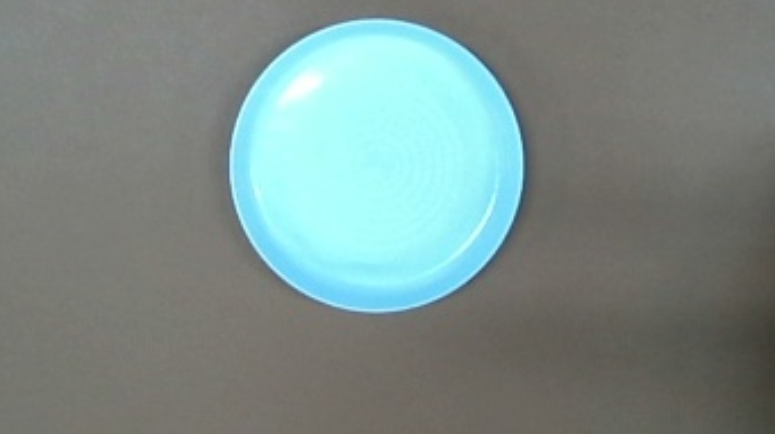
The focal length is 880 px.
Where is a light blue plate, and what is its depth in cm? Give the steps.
Position in the image: (378, 137)
Endpoints: (230, 165), (521, 165)
Span in the image = 521 - 230 = 291 px
True span ≈ 18.4 cm
Distance = focal length × true span / span in the image = 880 × 18.4 / 291 = 55.6 cm
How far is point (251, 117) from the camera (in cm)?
55.9
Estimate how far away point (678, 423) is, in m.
0.59
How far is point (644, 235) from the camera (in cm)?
58.3
